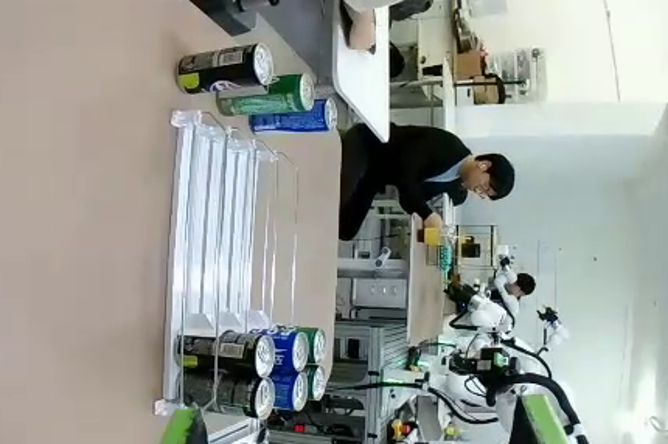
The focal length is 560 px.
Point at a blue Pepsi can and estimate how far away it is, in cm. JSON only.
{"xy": [291, 346], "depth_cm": 70.6}
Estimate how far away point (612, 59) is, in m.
4.61
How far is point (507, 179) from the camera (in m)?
2.72
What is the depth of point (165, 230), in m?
0.67
